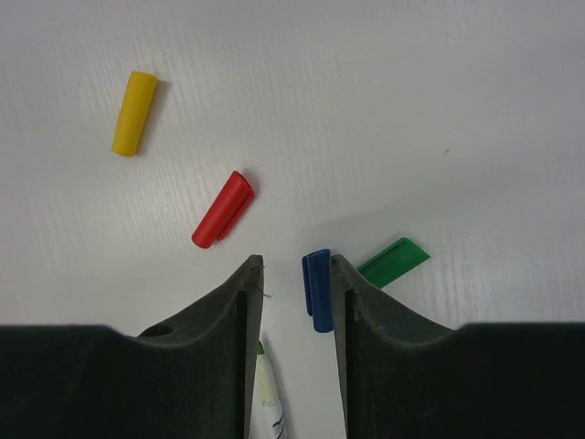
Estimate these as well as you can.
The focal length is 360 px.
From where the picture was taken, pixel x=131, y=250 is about 19.5 centimeters away.
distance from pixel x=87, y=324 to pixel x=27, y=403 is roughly 20.6 centimeters
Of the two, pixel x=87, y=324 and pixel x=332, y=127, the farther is pixel x=87, y=324.
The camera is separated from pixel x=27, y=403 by 3.1 centimeters.
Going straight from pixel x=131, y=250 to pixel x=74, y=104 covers 8.1 centimeters.
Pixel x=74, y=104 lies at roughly 18.4 centimeters from the camera.
